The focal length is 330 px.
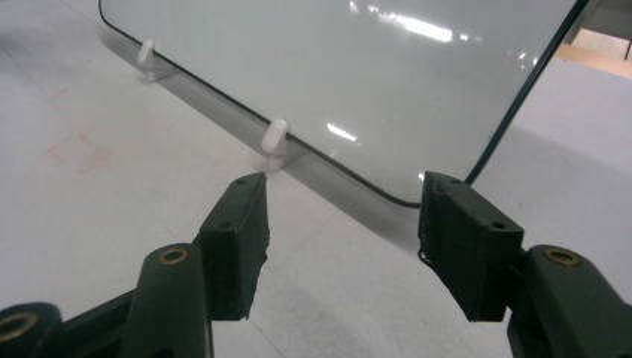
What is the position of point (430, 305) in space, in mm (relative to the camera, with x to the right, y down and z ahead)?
(57, 63, 162)

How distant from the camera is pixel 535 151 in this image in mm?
240

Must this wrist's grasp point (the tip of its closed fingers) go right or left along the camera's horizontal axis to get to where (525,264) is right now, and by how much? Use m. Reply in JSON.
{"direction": "right", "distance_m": 0.036}

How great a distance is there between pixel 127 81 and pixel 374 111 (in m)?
0.25

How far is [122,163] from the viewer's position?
22.8 cm

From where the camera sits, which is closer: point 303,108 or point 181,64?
point 303,108

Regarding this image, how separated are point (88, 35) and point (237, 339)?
15.40 inches

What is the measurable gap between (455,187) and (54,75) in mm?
374

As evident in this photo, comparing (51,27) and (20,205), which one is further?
(51,27)

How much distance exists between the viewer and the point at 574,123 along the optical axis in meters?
0.26

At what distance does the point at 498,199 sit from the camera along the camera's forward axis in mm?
208

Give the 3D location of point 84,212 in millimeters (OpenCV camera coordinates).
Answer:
(-142, 21, 198)

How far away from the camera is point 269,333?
6.00 inches

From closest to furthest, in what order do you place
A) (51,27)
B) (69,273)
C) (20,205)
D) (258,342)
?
(258,342)
(69,273)
(20,205)
(51,27)

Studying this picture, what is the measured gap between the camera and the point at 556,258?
65mm

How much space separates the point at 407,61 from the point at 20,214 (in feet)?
0.80

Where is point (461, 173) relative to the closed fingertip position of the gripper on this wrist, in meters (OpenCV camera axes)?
(0.061, -0.009, 0.043)

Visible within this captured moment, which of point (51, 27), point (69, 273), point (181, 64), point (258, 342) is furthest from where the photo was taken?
point (51, 27)

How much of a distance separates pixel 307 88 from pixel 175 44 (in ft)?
0.47

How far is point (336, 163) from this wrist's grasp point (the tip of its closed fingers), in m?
0.08

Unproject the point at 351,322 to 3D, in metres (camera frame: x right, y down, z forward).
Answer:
(0.017, 0.069, 0.156)

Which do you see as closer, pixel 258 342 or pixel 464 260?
pixel 464 260

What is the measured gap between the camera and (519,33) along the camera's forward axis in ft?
0.47

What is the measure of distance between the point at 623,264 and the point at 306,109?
0.20 m

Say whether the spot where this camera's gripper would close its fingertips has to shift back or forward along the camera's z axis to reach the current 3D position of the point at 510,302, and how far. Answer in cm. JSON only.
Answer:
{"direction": "back", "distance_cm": 4.1}

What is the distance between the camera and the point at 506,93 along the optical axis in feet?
0.48

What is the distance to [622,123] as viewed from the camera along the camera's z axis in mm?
264
